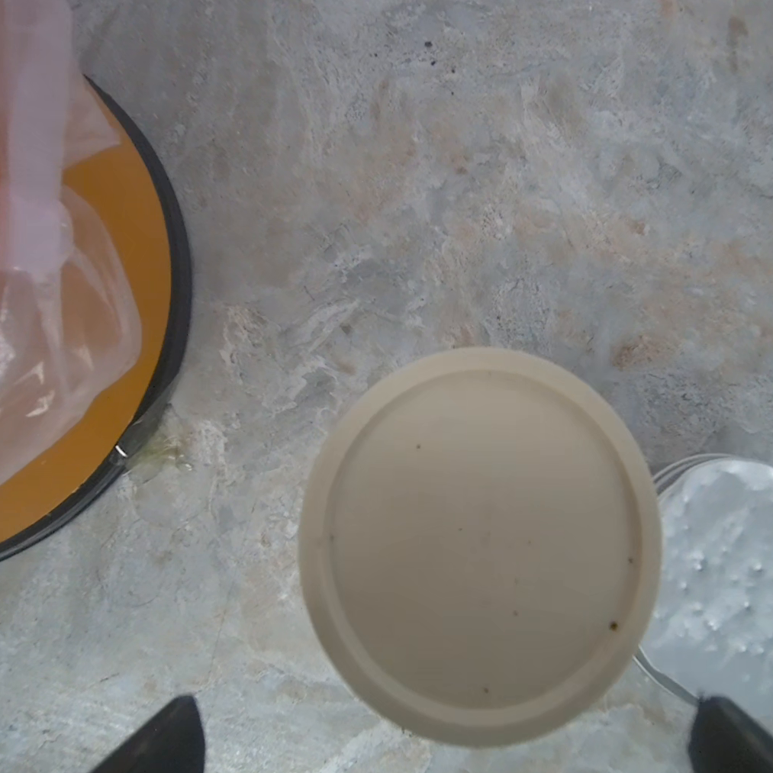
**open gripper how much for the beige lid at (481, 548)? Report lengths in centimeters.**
7.9

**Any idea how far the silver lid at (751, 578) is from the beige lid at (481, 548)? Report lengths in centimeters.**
12.1

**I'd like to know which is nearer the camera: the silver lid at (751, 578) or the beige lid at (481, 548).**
beige lid

